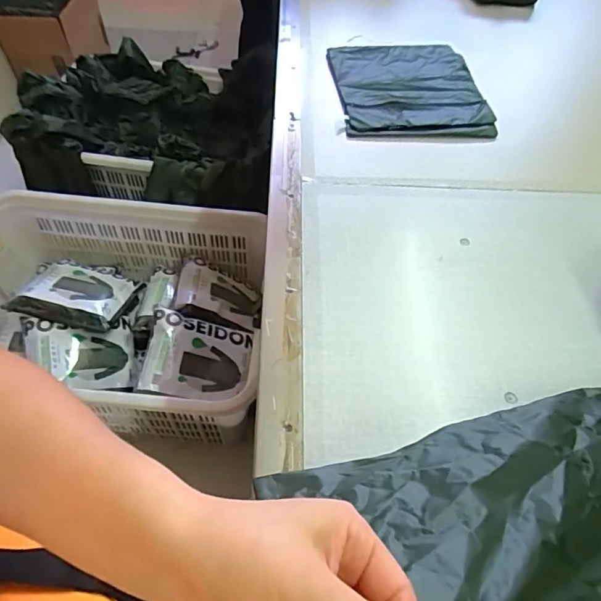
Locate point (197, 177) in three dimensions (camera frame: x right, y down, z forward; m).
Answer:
(-0.299, -0.356, 1.346)

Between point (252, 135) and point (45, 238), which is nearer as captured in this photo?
point (45, 238)

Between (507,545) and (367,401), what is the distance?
23.2 centimetres

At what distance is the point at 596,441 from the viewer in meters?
0.410

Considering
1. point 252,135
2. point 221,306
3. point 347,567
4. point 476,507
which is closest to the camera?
point 347,567

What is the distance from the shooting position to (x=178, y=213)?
4.095 ft

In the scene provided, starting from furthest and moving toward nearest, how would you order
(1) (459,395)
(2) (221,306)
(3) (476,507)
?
(2) (221,306) > (1) (459,395) > (3) (476,507)

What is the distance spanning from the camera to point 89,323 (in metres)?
1.171

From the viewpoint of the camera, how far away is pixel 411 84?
0.925m

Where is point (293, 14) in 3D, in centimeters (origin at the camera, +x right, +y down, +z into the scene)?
(-1.7, -67.3, 109.6)

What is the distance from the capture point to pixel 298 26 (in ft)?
3.456

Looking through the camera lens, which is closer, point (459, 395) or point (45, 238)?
point (459, 395)

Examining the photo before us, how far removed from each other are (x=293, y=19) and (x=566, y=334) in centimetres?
91.2

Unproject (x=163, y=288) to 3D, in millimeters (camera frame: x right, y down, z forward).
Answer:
(-405, -35, 1373)

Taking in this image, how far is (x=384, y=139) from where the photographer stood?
814mm

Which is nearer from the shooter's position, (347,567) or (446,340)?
(347,567)

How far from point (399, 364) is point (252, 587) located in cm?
38.8

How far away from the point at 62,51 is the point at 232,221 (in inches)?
49.40

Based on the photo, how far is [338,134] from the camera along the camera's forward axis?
81.2cm

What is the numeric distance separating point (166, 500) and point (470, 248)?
574 mm

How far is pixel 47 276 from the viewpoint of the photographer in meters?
1.255

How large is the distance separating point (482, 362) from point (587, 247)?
28.0 centimetres

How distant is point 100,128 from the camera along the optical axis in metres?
1.582
